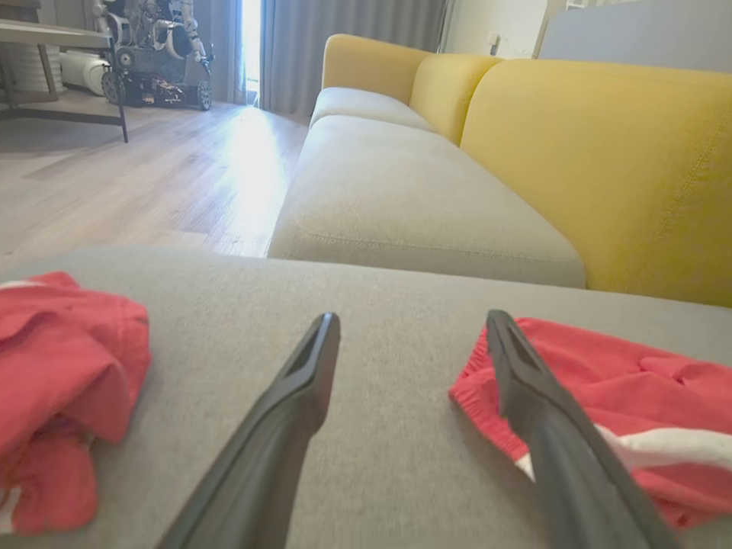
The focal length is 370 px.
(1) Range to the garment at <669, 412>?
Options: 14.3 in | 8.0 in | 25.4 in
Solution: 8.0 in
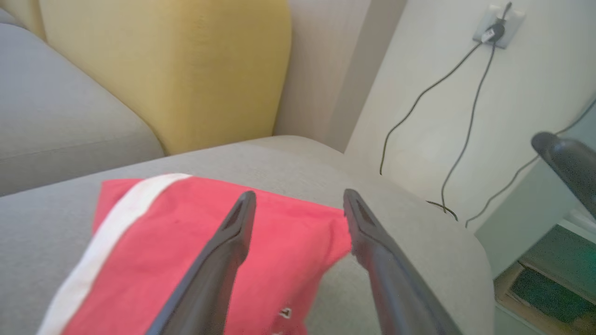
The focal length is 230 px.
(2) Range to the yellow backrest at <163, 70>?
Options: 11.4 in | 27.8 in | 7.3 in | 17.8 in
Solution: 17.8 in
